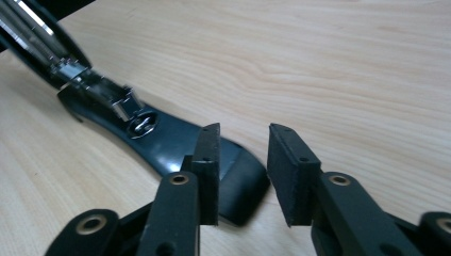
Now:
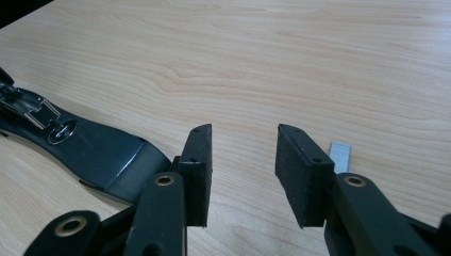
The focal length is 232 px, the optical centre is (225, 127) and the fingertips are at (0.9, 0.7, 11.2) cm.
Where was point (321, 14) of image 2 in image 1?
[437, 6]
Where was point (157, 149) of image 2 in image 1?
[254, 157]
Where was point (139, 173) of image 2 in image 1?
[234, 182]
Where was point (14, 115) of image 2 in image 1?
[92, 102]
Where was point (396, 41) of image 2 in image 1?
out of view
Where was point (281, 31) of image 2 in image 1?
[385, 26]
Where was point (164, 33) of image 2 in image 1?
[239, 23]
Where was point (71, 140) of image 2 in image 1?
[152, 135]
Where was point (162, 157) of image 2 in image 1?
[259, 166]
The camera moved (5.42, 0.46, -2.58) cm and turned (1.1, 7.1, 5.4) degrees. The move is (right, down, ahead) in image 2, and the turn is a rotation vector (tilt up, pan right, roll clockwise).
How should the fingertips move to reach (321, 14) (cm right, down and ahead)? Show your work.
In image 1: (437, 6)
Lens distortion: small
Without the rotation = (437, 6) rotated by (-1.1, -7.1, -5.4) degrees = (377, 6)
Disparity in x = 377 − 321 = 56 px
Pixels from centre = 377 − 225 = 152 px
Depth = (focal length × move right − pixels from centre × move ahead) ÷ disparity = (232 × 5.42 − 152 × (-2.58)) ÷ 56 = (1257.44 − (-392.16)) ÷ 56 = 1649.6 ÷ 56 = 29.5 cm
Right of the camera ≈ 12.4 cm
Down from the camera ≈ -14.5 cm
From the fingertips = (right, down, depth) − fingertips = (12.4, -14.5, 29.5) − (0.9, 0.7, 11.2) = (11.5, -15.2, 18.3) cm
Between the fingers? no
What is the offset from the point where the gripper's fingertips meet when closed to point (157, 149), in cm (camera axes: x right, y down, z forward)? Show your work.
In image 1: (254, 157)
Lens distortion: small
Without the rotation = (254, 157) rotated by (-1.1, -7.1, -5.4) degrees = (228, 160)
Disparity in x = 228 − 157 = 71 px
Pixels from centre = 228 − 225 = 3 px
Depth = (focal length × move right − pixels from centre × move ahead) ÷ disparity = (232 × 5.42 − 3 × (-2.58)) ÷ 71 = (1257.44 − (-7.74)) ÷ 71 = 1265.18 ÷ 71 = 17.8 cm
Right of the camera = (x − centre x) × depth ÷ focal length = (157 − 225) × 17.8 ÷ 232 = -5.2 cm
Down from the camera = (y − centre y) × depth ÷ focal length = (149 − 127) × 17.8 ÷ 232 = 1.7 cm
From the fingertips = (right, down, depth) − fingertips = (-5.2, 1.7, 17.8) − (0.9, 0.7, 11.2) = (-6.1, 1.0, 6.6) cm
Between the fingers? no
